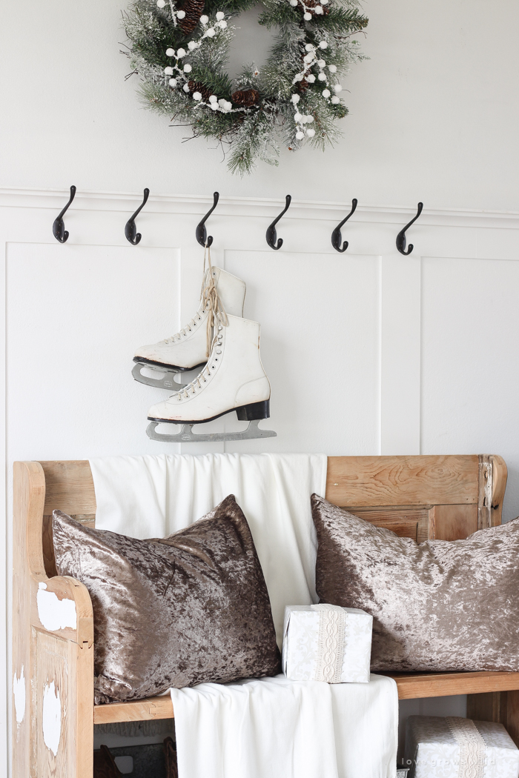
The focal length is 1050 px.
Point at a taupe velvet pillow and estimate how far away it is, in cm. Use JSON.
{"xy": [172, 604], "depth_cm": 210.7}
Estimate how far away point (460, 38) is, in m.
2.71
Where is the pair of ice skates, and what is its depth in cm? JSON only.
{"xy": [214, 362], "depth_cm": 243.6}
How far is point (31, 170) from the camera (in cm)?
245.8
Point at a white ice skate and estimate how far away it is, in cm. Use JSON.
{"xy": [221, 388], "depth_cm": 242.6}
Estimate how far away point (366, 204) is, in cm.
259.6
